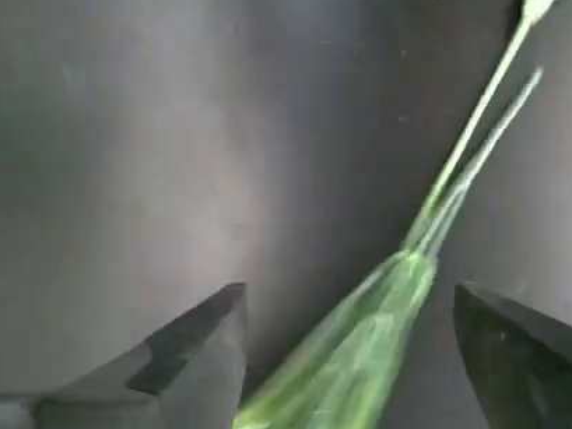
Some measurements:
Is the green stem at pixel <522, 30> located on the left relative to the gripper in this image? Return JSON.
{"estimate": false}
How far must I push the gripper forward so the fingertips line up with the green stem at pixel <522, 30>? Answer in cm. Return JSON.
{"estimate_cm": 17.3}
